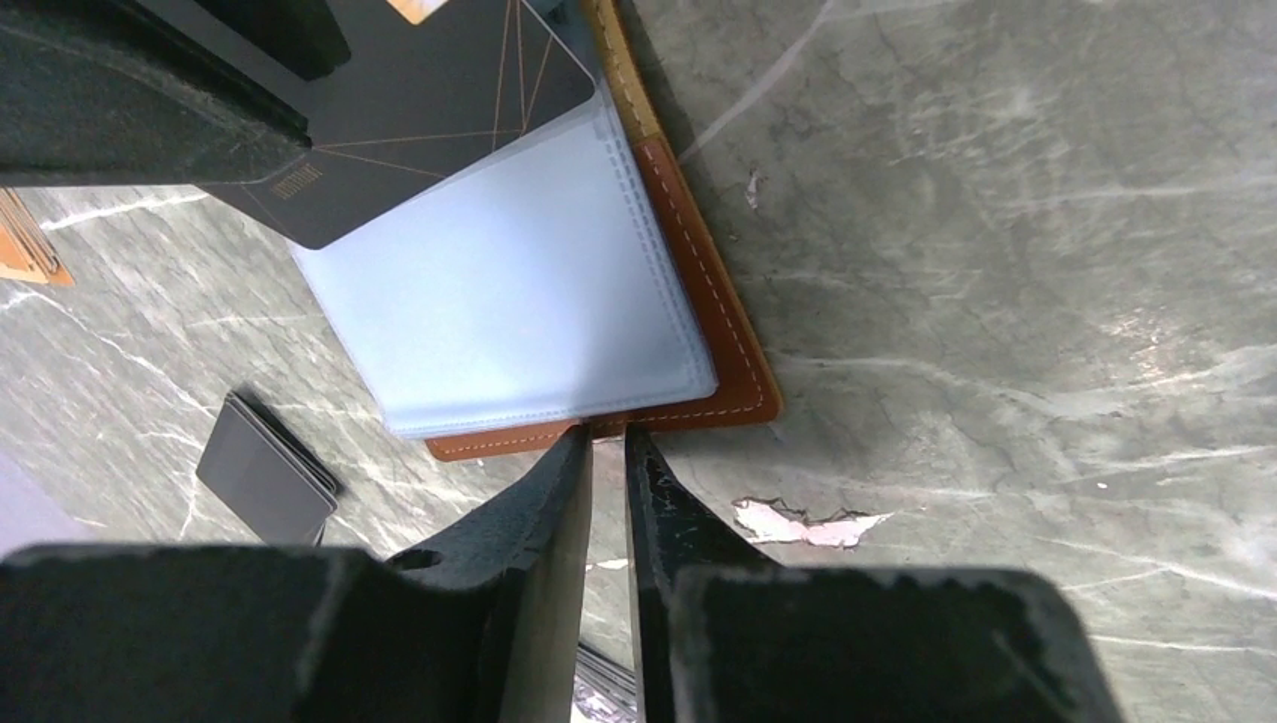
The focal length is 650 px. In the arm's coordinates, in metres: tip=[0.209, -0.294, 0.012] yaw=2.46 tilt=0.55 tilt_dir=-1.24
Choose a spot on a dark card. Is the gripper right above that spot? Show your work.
Dark card: pixel (432, 91)
Spot straight below the gripper: (620, 429)
Offset right in the picture ≈ -0.024 m
Offset up in the picture ≈ 0.076 m
Picture right, in the arm's axes = (cos(yaw), sin(yaw)) = (cos(2.46), sin(2.46)) = (-0.777, 0.630)
Picture up, in the arm's axes = (-sin(yaw), cos(yaw)) = (-0.630, -0.777)
Move = offset right * picture right + offset up * picture up = -0.024 * (-0.777, 0.630) + 0.076 * (-0.630, -0.777) = (-0.029, -0.074) m
Goal = tip + move = (0.209, -0.294) + (-0.029, -0.074) = (0.180, -0.368) m
Distance to move = sqrt((-0.029)^2 + (-0.074)^2) = 0.079 m
Lined up (within 0.02 m)? 0.079 >= 0.02, so no
